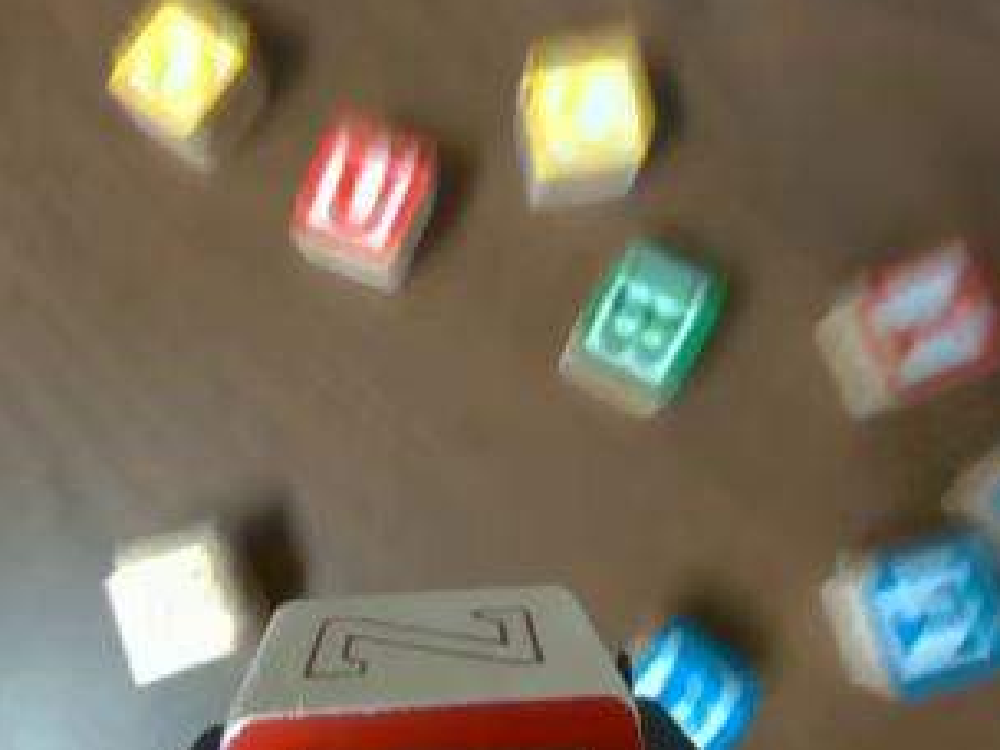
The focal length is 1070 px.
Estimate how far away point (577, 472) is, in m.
0.30
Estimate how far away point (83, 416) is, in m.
0.32
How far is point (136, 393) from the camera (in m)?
0.32
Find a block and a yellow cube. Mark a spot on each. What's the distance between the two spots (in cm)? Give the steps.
Block: pixel (432, 728), depth ≈ 7.7 cm
Yellow cube: pixel (587, 110), depth ≈ 28.6 cm
Offset in the image plane ≈ 11.4 cm
Depth offset = 28.6 − 7.7 = 20.9 cm
Distance = √(offset in the image plane² + depth offset²) = √(11.4² + 20.9²) = 23.8 cm
